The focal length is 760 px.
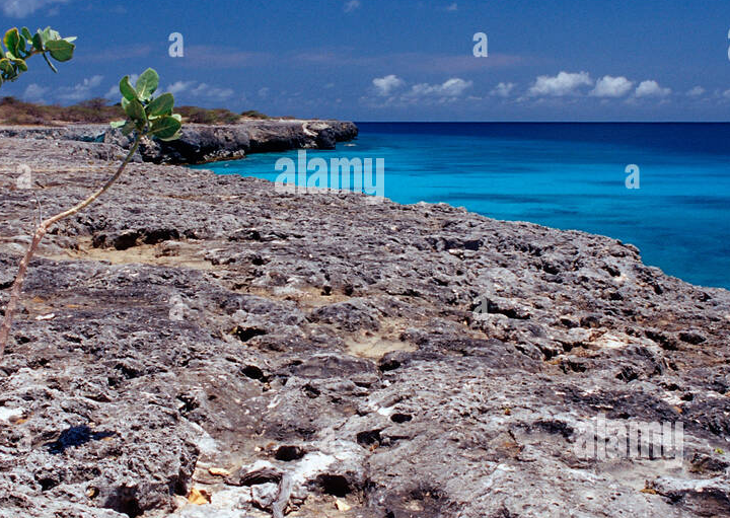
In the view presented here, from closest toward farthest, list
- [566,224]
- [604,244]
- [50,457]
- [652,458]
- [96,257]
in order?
1. [50,457]
2. [652,458]
3. [96,257]
4. [604,244]
5. [566,224]

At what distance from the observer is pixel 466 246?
380 inches

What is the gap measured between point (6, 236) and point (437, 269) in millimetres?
4653

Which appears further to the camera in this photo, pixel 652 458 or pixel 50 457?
pixel 652 458

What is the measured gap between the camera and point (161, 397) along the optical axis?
4.25m

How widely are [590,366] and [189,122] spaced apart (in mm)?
44188

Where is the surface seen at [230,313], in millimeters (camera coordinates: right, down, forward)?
(-1072, 434, 6036)

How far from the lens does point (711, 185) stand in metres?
39.0

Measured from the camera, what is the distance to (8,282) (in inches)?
249

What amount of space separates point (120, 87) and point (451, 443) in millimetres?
2396

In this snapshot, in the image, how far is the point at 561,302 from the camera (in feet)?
24.0

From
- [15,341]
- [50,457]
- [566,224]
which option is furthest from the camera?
[566,224]

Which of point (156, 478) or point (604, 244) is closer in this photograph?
point (156, 478)

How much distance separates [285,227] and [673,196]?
28.7 m

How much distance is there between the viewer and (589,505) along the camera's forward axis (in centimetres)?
340

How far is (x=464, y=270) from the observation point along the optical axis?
805cm

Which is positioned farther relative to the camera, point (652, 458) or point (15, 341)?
point (15, 341)

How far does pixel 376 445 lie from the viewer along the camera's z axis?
161 inches

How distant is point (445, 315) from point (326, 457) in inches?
113

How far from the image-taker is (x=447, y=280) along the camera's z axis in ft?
24.5

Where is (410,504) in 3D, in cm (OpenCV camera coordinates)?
(20, 112, 354)

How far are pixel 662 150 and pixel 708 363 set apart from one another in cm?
7368

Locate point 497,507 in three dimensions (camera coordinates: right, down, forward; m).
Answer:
(0.56, 1.06, 3.35)
